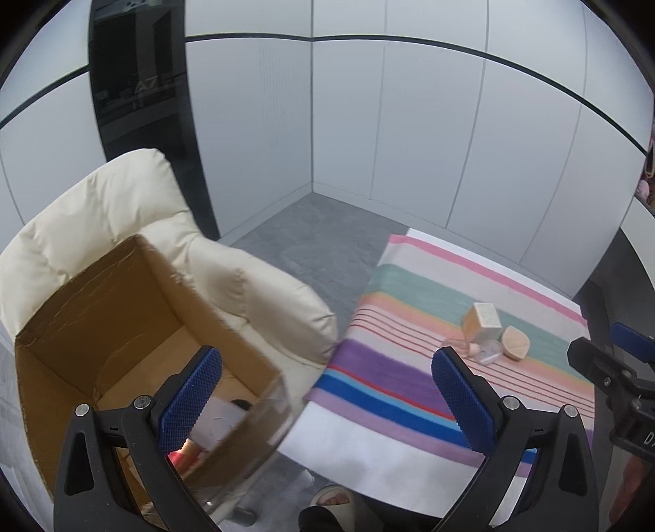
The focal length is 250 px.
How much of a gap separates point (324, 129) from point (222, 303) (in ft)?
4.144

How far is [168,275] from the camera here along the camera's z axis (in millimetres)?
252

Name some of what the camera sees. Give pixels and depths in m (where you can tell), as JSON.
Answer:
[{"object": "cardboard box", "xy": [123, 327], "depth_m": 0.312}, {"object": "cream chair", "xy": [102, 213]}]

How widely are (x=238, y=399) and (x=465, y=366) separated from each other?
13.60 inches

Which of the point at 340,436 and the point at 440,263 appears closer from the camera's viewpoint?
the point at 340,436

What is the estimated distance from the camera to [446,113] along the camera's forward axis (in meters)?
0.869

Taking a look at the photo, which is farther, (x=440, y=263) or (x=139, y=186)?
(x=440, y=263)

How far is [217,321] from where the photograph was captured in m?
0.201

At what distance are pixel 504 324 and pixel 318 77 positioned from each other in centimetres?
143.7

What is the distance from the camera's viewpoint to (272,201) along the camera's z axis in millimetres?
1381

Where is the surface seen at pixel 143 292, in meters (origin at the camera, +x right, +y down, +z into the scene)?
(-0.293, 0.025, 0.325)

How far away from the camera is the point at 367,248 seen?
124.2 centimetres

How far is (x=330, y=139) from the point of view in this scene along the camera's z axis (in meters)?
1.319

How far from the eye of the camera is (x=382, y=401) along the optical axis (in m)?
0.306

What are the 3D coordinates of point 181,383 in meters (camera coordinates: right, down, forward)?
(-0.053, 0.039, 0.075)

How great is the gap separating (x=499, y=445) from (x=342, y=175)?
1.542 m

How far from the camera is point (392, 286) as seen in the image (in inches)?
17.72

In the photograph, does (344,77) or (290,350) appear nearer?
(290,350)
